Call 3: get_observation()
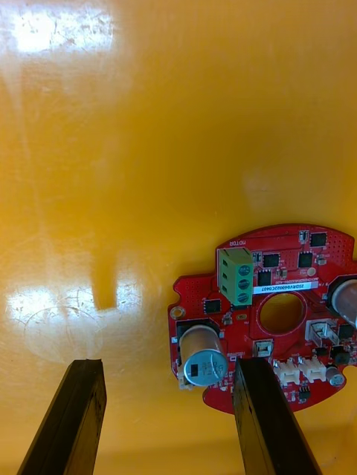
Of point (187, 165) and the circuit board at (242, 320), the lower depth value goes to point (187, 165).
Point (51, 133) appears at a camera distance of 8.8 centimetres.
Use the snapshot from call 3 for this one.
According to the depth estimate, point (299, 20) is 8.2 centimetres from the camera.
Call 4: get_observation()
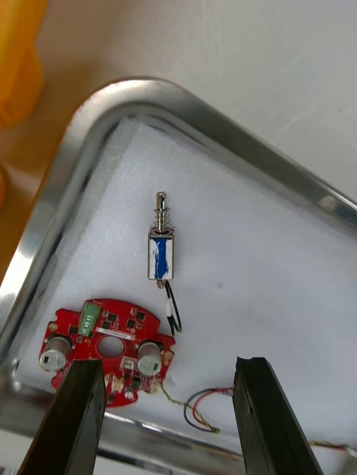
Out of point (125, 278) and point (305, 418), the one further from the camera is point (305, 418).
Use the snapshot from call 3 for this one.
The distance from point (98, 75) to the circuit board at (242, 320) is 10.1 centimetres.
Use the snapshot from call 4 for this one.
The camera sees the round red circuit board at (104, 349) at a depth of 20.9 centimetres.
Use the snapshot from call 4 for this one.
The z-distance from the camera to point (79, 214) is 17.4 centimetres.
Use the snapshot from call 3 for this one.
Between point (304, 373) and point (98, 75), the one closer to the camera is point (98, 75).
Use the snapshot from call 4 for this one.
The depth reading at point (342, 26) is 14.6 centimetres.
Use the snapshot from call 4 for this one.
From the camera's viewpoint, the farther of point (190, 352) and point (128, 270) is point (190, 352).
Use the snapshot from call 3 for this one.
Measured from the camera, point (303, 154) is 9.8 centimetres away.
